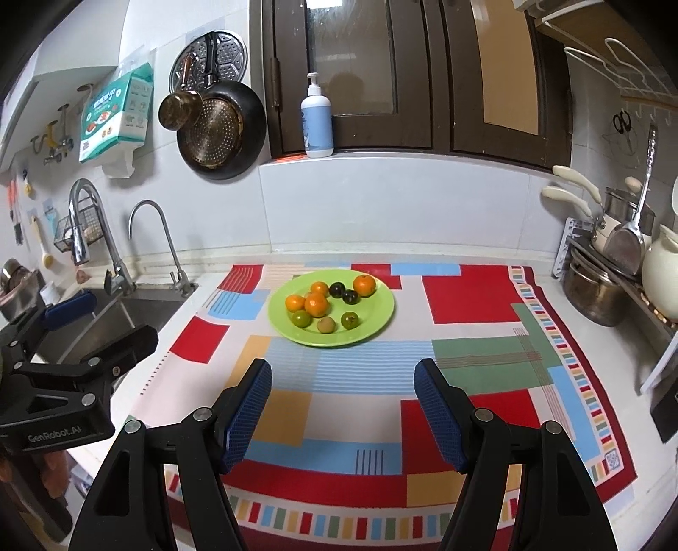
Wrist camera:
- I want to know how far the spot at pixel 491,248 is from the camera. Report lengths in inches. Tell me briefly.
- That's 20.8 inches.
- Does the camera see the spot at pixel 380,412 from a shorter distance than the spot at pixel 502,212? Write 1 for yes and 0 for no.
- 1
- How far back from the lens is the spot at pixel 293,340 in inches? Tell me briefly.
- The depth is 14.9 inches.
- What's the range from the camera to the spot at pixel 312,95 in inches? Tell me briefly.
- Approximately 16.0 inches.
